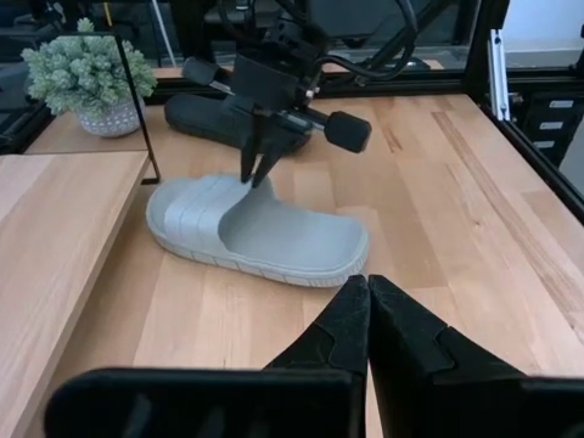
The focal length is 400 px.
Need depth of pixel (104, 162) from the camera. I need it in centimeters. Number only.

48.4

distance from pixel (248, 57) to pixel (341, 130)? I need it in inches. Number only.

3.9

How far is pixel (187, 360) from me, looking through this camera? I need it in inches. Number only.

13.1

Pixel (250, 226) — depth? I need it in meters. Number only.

0.407

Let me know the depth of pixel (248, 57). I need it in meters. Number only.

0.324

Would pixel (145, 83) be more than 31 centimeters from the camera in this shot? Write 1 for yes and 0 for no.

1

